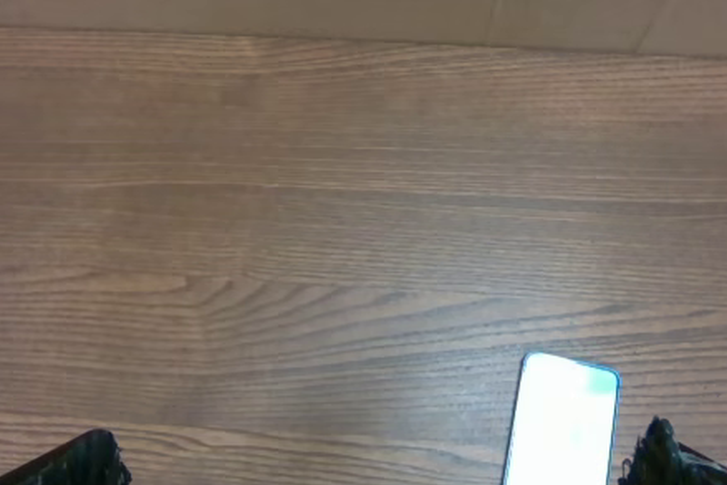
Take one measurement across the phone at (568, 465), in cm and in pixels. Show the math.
Physical span ≈ 7.4 cm
Endpoints: (507, 458), (608, 470)
Span in pixels = √((608 - 507)² + (470 - 458)²) = 102 px
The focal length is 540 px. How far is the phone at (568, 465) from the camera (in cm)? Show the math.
Depth = focal length · physical span / span in pixels = 540 · 7.4 / 102 = 39.2 cm
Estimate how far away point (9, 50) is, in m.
0.535
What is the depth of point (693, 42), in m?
0.507
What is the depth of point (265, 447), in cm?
41.5
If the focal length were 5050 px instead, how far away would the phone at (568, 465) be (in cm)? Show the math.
Depth = focal length · physical span / span in pixels = 5050 · 7.4 / 102 = 366.4 cm
